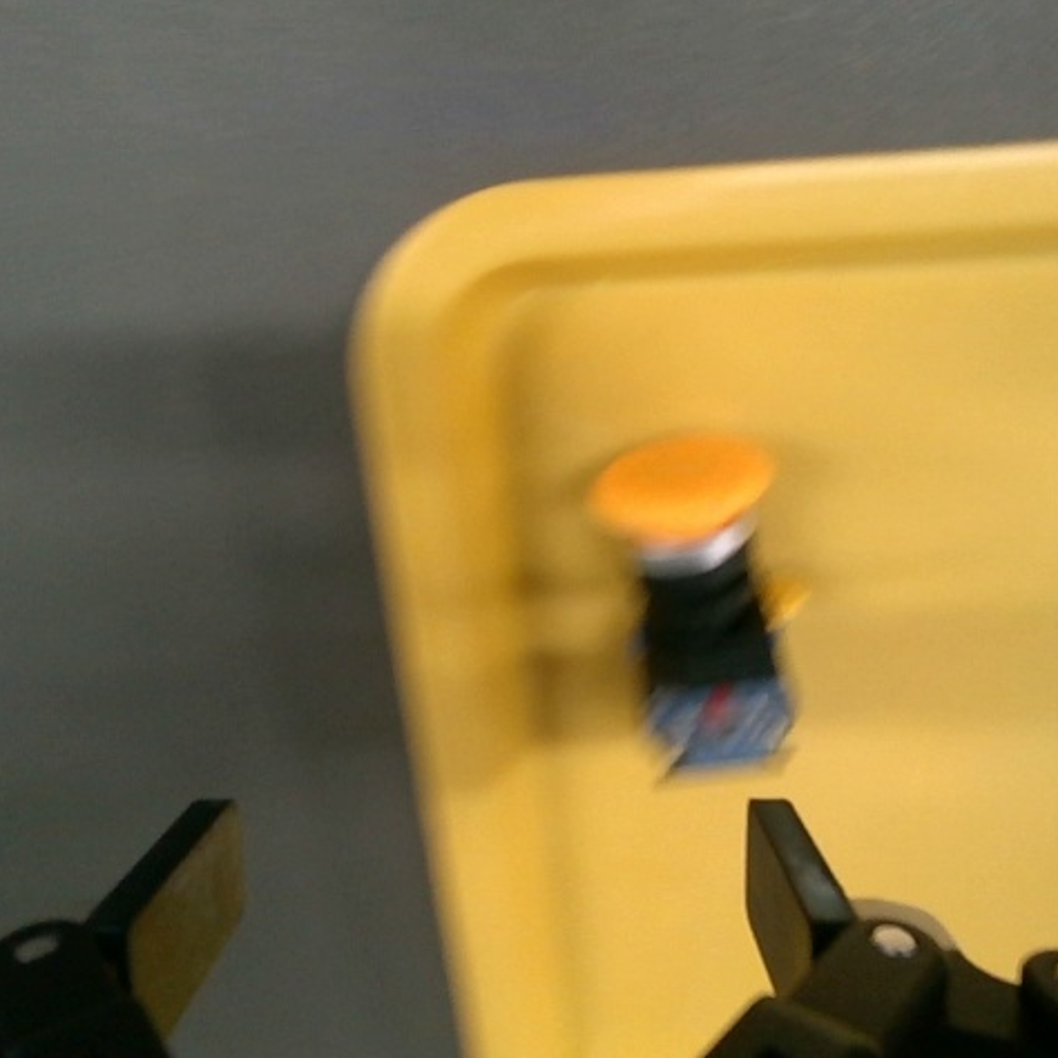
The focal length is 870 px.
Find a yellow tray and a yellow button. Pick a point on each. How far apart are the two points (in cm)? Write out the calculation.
Yellow tray: at (976, 344), depth ≈ 19.5 cm
Yellow button: at (672, 489), depth ≈ 19.0 cm
Offset in the image plane ≈ 7.8 cm
Depth offset = 19.5 - 19.0 = 0.5 cm
Total distance = √(offset in the image plane² + depth offset²) = √(7.8² + 0.5²) = 7.8 cm
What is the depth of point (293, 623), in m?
0.244
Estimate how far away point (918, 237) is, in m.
0.166
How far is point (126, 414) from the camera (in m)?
0.223
